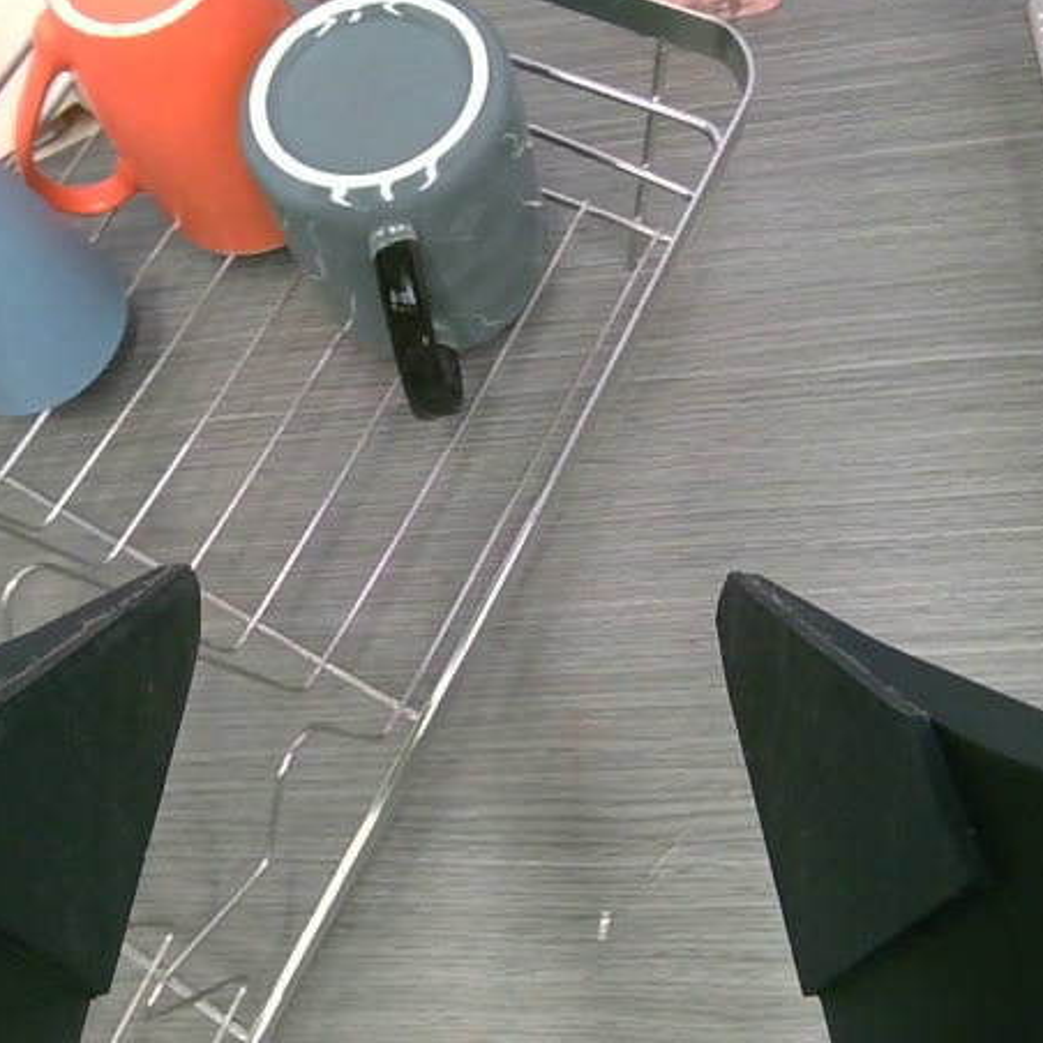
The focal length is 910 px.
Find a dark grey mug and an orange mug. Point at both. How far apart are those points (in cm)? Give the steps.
Dark grey mug: pixel (384, 132), depth ≈ 25.3 cm
Orange mug: pixel (158, 26), depth ≈ 25.9 cm
Difference across the image ≈ 7.4 cm
Depth difference = 25.9 - 25.3 = 0.6 cm
Straight-line distance = √(difference across the image² + depth difference²) = √(7.4² + 0.6²) = 7.4 cm
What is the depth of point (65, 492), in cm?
35.8
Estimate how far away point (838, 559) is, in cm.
30.9
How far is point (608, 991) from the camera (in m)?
0.28
